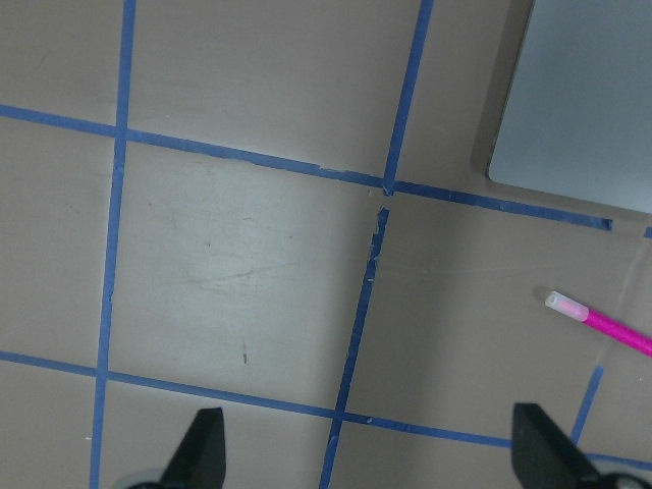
Any idea how far the point at (x=238, y=309) is from the point at (x=562, y=436), in centimetres?

36.4 cm.

Any idea how far the point at (x=422, y=48) is from the point at (x=60, y=387), in centimetres?

47.5 cm.

Any idea how far the point at (x=358, y=337) is from the point at (x=66, y=428), in centimetres?

32.0 cm.

Distance of the point at (x=562, y=436) from the lens, in centimetres?

12.3 cm.

The point at (x=66, y=428) — depth, in centimetres?

49.2 cm.

Is distance camera to the point at (x=60, y=387) smaller than 64 cm? Reply YES or NO.

YES.

Depth of the point at (x=422, y=48) from the viewer, in centimetres?

39.4 cm.

Can you tell how far the point at (x=358, y=337) is from the camera, in centimetres?

46.0 cm.

